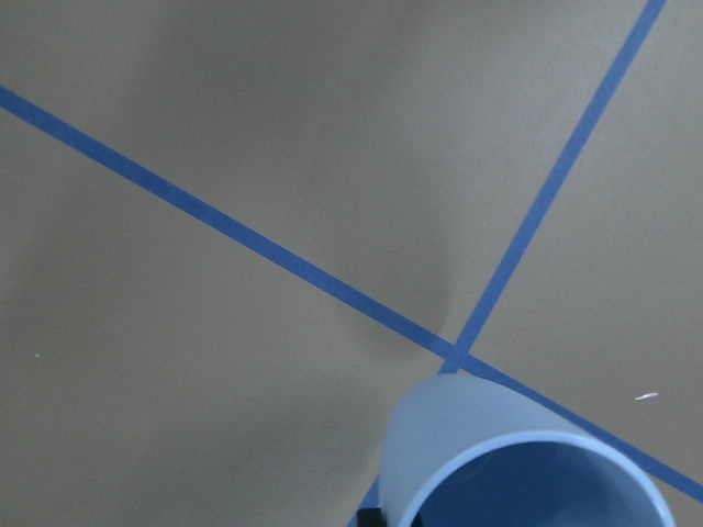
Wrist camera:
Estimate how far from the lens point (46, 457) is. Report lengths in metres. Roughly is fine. Around 0.28 meters.
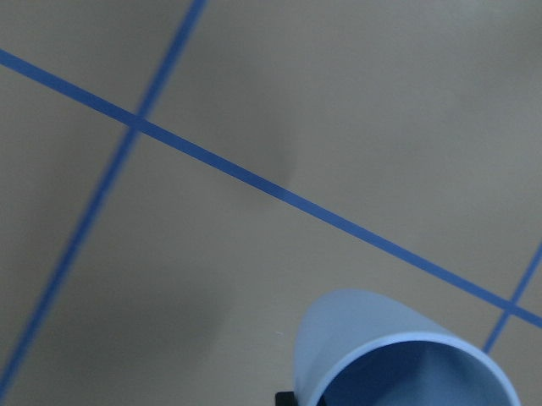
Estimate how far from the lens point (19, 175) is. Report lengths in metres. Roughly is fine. Around 0.30 meters.
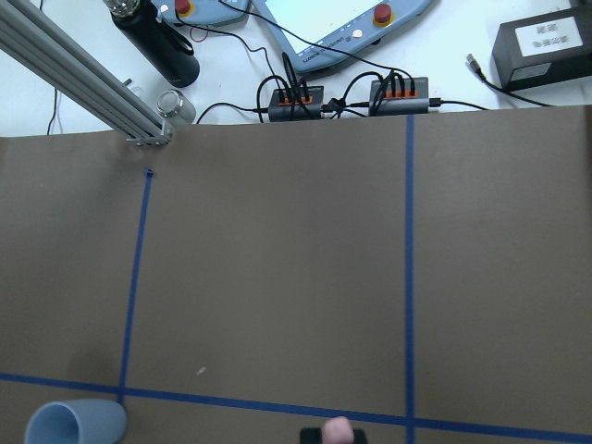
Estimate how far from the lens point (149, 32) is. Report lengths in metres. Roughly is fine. Around 0.71 meters.
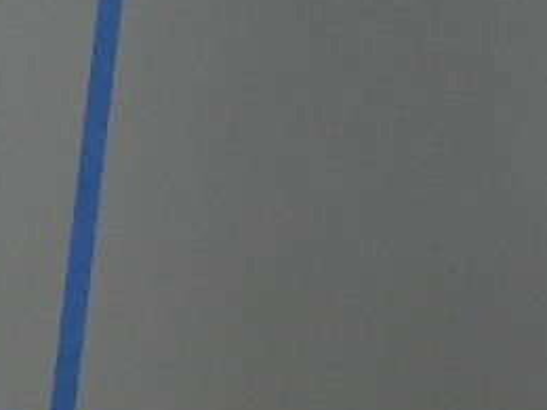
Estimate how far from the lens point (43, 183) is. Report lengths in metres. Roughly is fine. Around 0.39 meters.
